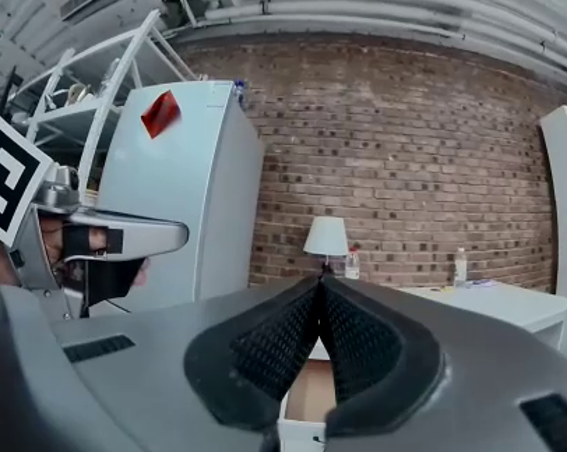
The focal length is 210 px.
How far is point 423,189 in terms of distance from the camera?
103.1cm

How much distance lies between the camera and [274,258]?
120.0 centimetres

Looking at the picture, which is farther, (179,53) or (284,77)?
(179,53)

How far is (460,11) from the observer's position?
0.633 metres

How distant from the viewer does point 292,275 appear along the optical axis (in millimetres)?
1179

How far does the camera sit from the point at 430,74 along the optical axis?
0.988 metres

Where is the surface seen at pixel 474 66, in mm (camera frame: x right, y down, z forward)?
(1474, -1170, 899)

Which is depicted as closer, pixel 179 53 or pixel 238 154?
pixel 238 154

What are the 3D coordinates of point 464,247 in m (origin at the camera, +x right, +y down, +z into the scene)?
(1.033, 0.187, 0.984)

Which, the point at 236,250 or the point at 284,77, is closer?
the point at 236,250

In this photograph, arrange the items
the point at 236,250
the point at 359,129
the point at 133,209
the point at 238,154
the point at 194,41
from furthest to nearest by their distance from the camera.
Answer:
the point at 194,41, the point at 359,129, the point at 236,250, the point at 238,154, the point at 133,209

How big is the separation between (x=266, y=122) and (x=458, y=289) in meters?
1.499

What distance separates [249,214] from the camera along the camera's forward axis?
1.058m

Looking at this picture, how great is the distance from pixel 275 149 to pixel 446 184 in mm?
1059

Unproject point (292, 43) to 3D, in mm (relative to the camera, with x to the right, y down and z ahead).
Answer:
(19, -1336, 1190)

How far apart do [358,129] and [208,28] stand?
5.431 feet

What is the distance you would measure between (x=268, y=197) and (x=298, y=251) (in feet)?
1.137

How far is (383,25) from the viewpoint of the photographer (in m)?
0.926

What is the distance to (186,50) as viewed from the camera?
1.371 meters

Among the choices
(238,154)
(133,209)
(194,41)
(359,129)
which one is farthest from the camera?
(194,41)

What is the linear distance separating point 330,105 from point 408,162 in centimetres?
60.7

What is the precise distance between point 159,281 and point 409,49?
1.994 m

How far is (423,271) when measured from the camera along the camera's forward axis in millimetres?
1037
